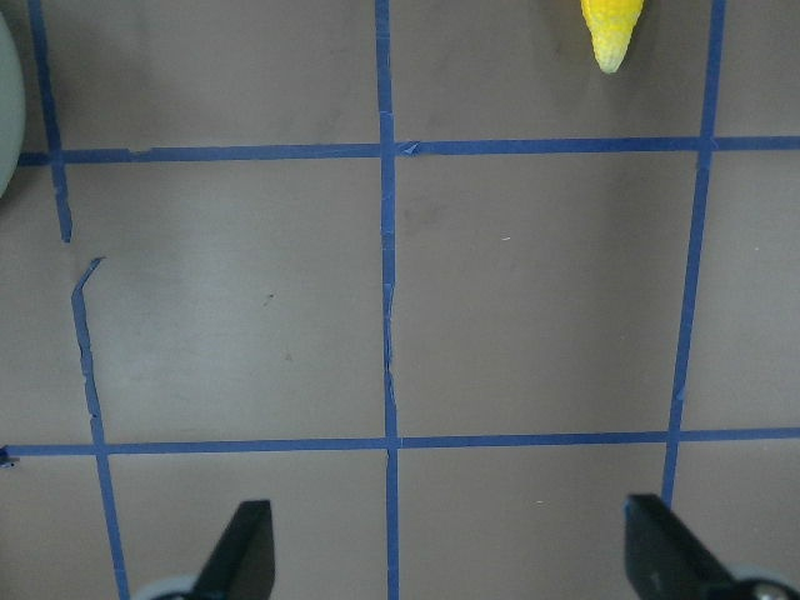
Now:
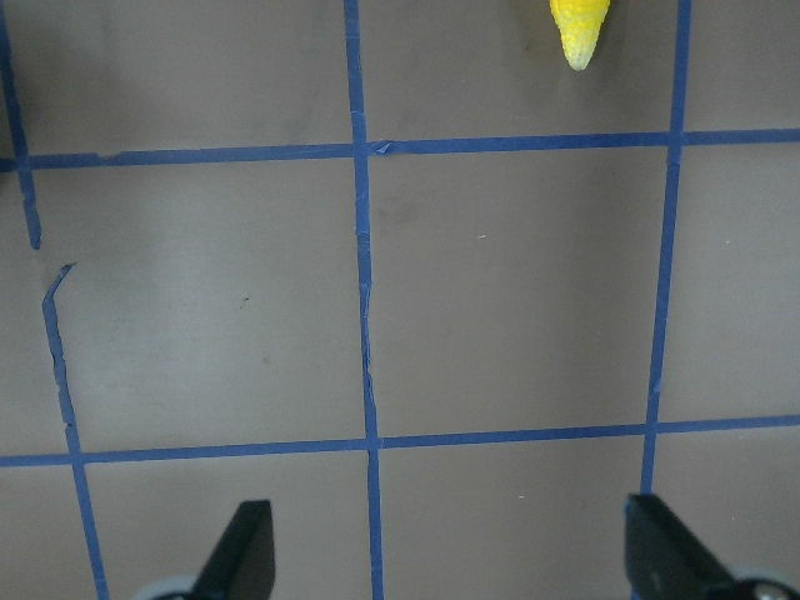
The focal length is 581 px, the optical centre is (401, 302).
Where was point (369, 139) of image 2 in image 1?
[396, 139]
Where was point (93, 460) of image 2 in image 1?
[116, 451]
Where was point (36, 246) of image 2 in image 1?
[67, 240]
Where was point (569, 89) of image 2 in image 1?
[599, 92]
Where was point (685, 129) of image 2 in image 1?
[716, 134]
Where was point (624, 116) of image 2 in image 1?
[654, 120]
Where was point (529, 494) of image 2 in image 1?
[548, 499]
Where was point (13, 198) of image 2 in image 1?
[45, 191]
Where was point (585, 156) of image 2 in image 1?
[613, 160]
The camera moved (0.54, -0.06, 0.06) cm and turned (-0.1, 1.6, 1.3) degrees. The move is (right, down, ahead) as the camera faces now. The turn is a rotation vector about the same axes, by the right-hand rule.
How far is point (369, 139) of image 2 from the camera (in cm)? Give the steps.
In image 1: (396, 139)
Lens distortion: small
Corrected for the turn = (396, 139) rotated by (0.1, -1.6, -1.3) degrees = (376, 138)
Shift in x = 376 - 369 = 7 px, too small to triangulate
Depth: about 42.3 cm
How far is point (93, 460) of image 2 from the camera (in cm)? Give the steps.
In image 1: (116, 451)
Lens distortion: small
Corrected for the turn = (116, 451) rotated by (0.1, -1.6, -1.3) degrees = (99, 459)
Shift in x = 99 - 93 = 6 px, too small to triangulate
Depth: about 48.1 cm
